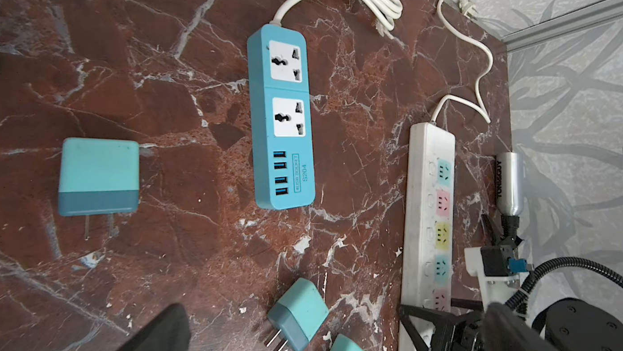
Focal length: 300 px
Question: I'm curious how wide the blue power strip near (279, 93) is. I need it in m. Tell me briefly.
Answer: Around 0.056m, I'd say.

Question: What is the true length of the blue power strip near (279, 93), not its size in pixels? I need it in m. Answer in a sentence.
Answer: I'd guess 0.159m.

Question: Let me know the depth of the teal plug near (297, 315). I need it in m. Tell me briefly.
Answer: Estimated at 0.276m.

